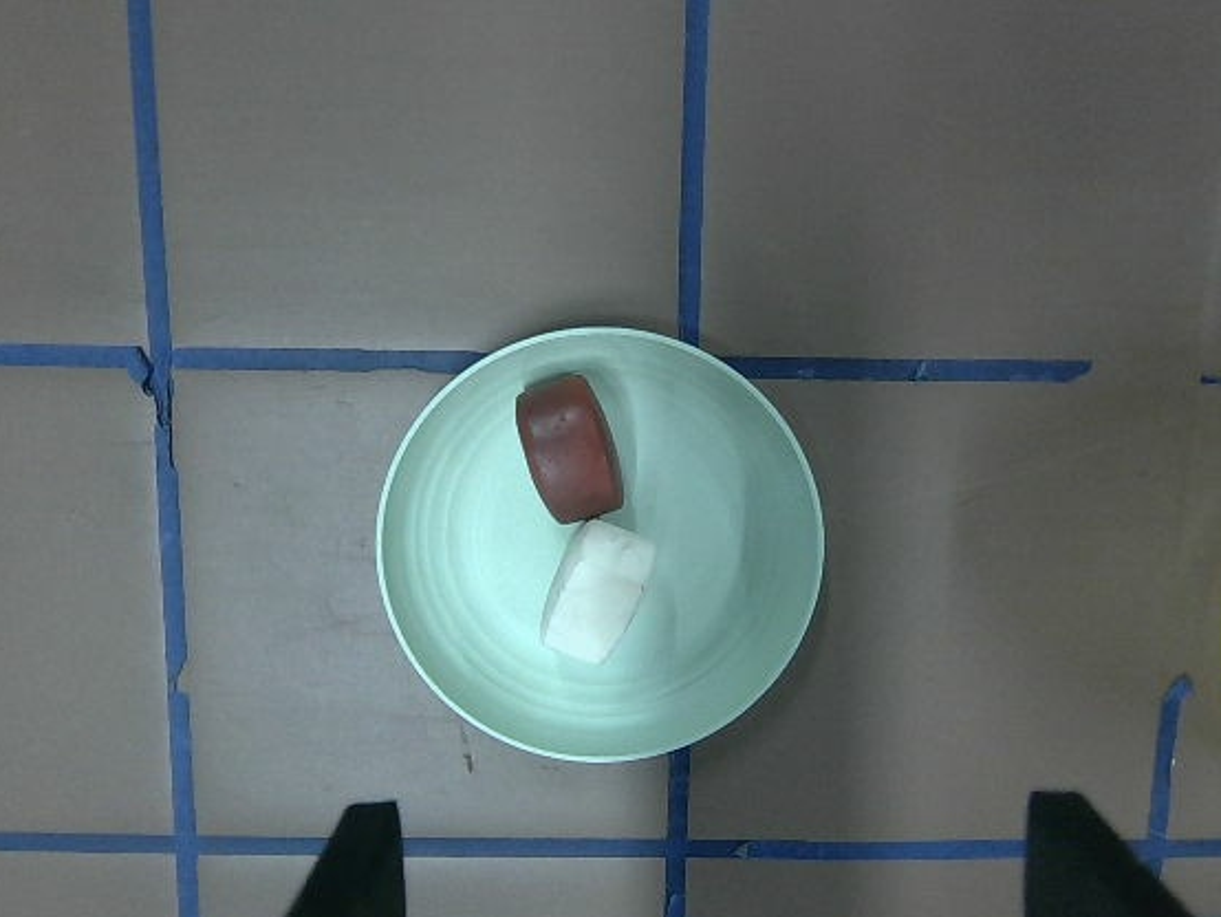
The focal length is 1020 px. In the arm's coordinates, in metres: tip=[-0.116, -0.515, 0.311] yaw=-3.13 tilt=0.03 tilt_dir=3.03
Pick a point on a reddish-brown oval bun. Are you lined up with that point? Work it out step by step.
Reddish-brown oval bun: at (571, 446)
Going straight down, the gripper lands at: (639, 504)
Error right in the image ≈ -0.029 m
Error up in the image ≈ 0.032 m
Image right, in the arm's axes = (cos(yaw), sin(yaw)) = (cos(-3.13), sin(-3.13)) = (-1.000, -0.012)
Image up, in the arm's axes = (-sin(yaw), cos(yaw)) = (0.012, -1.000)
Move = error right · image right + error up · image up = -0.029 · (-1.000, -0.012) + 0.032 · (0.012, -1.000) = (0.029, -0.032) m
Goal = tip + move = (-0.116, -0.515) + (0.029, -0.032) = (-0.087, -0.547) m
Distance to move = √(0.029² + (-0.032)²) = 0.043 m
Lined up (within 0.02 m)? 0.043 ≥ 0.02, so no
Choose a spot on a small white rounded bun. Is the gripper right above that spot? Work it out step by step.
Small white rounded bun: at (596, 591)
Going straight down, the gripper lands at: (639, 504)
Error right in the image ≈ -0.020 m
Error up in the image ≈ -0.029 m
Image right, in the arm's axes = (cos(yaw), sin(yaw)) = (cos(-3.13), sin(-3.13)) = (-1.000, -0.012)
Image up, in the arm's axes = (-sin(yaw), cos(yaw)) = (0.012, -1.000)
Move = error right · image right + error up · image up = -0.020 · (-1.000, -0.012) + (-0.029) · (0.012, -1.000) = (0.020, 0.029) m
Goal = tip + move = (-0.116, -0.515) + (0.020, 0.029) = (-0.096, -0.486) m
Distance to move = √(0.020² + 0.029²) = 0.035 m
Lined up (within 0.02 m)? 0.035 ≥ 0.02, so no
